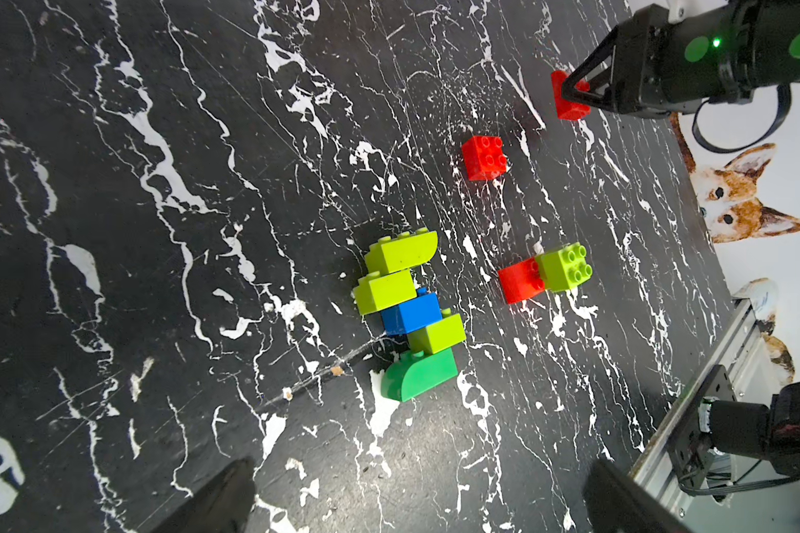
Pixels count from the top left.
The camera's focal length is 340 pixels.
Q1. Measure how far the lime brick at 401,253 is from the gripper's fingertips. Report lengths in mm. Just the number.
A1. 153

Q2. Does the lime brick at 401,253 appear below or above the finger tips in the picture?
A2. above

